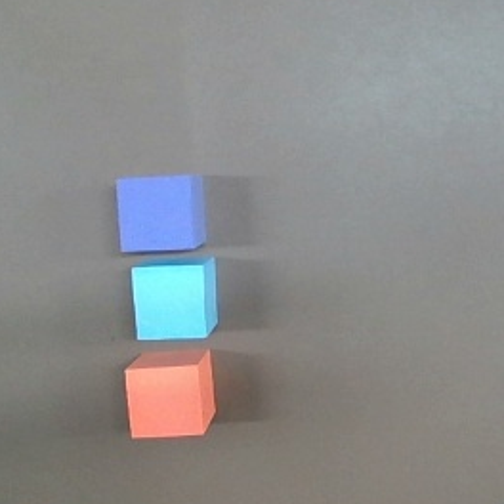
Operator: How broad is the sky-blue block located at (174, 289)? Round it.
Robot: ~7 cm.
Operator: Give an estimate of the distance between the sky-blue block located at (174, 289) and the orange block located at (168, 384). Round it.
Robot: ~8 cm.
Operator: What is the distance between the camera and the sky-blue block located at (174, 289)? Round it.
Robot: ~61 cm.
